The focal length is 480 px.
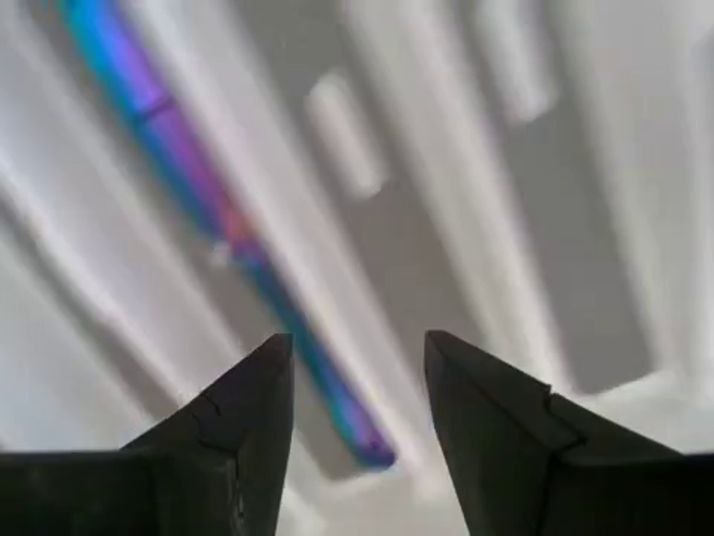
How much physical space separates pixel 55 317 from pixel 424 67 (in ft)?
0.481

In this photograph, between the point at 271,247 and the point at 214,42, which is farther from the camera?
the point at 271,247

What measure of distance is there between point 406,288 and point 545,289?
0.170 feet

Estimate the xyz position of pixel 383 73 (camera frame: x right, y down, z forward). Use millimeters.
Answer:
(8, -63, 158)

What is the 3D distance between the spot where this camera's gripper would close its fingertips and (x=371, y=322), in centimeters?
7.1

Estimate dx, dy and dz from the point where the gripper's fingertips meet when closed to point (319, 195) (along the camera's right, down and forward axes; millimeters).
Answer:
(-14, -45, 58)

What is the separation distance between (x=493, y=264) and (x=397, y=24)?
3.54 inches

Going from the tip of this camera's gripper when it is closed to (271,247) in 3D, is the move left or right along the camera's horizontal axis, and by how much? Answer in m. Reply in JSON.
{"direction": "left", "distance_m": 0.030}

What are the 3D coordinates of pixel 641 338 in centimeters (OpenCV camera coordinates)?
(11.2, 2.8, 20.0)

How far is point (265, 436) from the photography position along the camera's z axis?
0.076m

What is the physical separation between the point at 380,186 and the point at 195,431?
12.5 cm

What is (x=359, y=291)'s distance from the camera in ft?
0.582

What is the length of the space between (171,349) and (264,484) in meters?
0.103

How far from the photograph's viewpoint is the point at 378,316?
18.1 cm

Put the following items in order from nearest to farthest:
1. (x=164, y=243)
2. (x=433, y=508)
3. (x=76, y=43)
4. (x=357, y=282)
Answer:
(x=76, y=43), (x=164, y=243), (x=357, y=282), (x=433, y=508)

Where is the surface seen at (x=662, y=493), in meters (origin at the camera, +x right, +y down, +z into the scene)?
(0.027, 0.020, 0.046)

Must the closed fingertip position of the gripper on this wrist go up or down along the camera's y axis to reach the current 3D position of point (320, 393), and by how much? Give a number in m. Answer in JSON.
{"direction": "down", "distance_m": 0.030}

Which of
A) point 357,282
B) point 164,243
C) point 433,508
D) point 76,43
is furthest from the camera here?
point 433,508

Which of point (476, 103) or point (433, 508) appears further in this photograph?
point (433, 508)

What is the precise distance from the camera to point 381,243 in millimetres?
179

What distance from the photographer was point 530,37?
160 mm

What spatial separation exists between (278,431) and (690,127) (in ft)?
0.561

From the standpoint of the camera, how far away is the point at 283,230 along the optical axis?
0.165 meters

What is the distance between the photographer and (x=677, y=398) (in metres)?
0.203

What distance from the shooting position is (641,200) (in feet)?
0.597

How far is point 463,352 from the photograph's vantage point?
0.322 ft

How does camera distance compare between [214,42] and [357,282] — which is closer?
[214,42]
